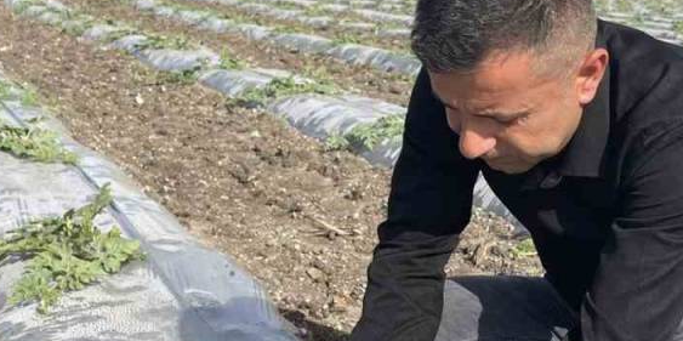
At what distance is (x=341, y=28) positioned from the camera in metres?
16.5

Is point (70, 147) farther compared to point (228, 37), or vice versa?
point (228, 37)

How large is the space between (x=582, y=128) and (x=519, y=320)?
890 mm

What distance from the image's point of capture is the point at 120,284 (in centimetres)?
338

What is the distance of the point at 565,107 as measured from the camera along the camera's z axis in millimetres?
1984

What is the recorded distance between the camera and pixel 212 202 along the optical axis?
5.74 meters

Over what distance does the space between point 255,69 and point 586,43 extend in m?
8.28

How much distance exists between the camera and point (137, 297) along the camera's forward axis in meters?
3.26

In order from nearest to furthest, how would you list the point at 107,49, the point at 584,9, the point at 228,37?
the point at 584,9
the point at 107,49
the point at 228,37

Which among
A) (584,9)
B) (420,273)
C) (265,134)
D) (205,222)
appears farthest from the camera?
(265,134)

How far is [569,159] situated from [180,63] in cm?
893

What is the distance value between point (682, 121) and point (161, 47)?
33.5ft

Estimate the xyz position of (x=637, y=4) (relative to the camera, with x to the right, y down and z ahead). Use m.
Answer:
(8.31, -4.67, 26.50)

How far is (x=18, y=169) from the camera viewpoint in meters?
4.94

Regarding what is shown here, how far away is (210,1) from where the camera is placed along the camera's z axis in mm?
21702

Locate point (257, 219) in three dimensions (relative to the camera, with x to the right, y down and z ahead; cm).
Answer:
(-46, 28, 544)

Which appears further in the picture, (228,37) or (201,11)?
(201,11)

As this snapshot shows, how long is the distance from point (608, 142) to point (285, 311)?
7.27 ft

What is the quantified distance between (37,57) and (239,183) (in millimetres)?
6143

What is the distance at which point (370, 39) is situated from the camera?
14.6 meters

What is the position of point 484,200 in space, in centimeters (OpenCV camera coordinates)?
(85, 18, 557)

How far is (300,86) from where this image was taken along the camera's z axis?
8.37m

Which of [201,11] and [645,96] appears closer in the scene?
[645,96]
